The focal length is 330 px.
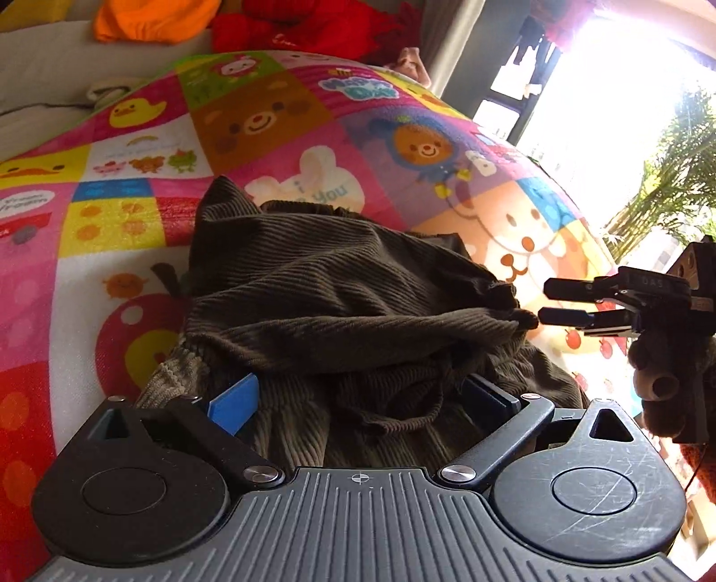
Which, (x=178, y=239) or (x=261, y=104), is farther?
(x=261, y=104)

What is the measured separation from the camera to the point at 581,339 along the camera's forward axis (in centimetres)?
37.1

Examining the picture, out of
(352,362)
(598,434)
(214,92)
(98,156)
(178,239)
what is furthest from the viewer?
(214,92)

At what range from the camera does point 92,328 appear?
151 millimetres

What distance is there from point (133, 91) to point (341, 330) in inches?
28.47

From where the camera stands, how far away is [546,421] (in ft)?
0.259

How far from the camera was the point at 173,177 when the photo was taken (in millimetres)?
373

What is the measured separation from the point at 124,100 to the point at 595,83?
2.756 metres

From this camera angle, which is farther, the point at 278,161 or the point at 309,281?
the point at 278,161

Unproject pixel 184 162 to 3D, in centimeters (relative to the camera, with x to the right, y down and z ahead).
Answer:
(-25.2, -19.3, 40.8)

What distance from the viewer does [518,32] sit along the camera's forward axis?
2.709 feet

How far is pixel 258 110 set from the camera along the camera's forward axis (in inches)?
17.49

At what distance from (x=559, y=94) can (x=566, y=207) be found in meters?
2.427

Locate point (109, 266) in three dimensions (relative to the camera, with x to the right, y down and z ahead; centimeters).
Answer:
(-17.9, -2.2, 19.1)

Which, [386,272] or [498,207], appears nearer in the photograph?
[386,272]

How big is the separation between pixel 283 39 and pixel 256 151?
18.24 inches

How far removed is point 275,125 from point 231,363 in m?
0.410

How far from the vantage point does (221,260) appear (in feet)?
0.580

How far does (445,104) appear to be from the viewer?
1.998 feet

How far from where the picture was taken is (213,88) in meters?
0.480

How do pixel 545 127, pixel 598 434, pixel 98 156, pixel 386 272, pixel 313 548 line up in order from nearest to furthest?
pixel 313 548
pixel 598 434
pixel 386 272
pixel 98 156
pixel 545 127

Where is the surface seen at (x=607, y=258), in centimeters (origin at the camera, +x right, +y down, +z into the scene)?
(40.7, -6.5, 44.1)

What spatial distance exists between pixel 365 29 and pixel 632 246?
166.0cm
